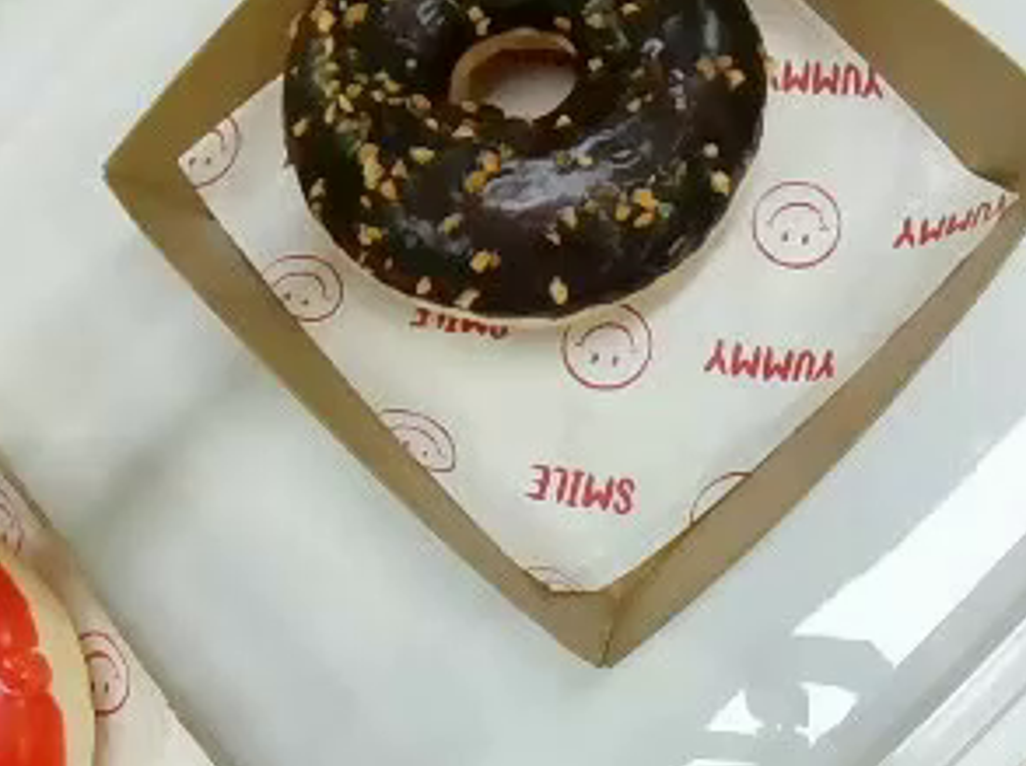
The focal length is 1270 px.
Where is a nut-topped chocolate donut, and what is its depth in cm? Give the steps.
Position in the image: (481, 208)
Edge pixels: (285, 96), (761, 96)
Apparent size = 761 - 285 = 476 px
Actual size ≈ 9.2 cm
Depth = focal length · actual size / apparent size = 1270 · 9.2 / 476 = 24.5 cm
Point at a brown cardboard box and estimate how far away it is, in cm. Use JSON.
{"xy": [1017, 138], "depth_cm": 23.2}
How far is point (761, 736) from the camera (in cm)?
22.3
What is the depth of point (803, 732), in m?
0.223
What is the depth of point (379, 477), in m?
0.243
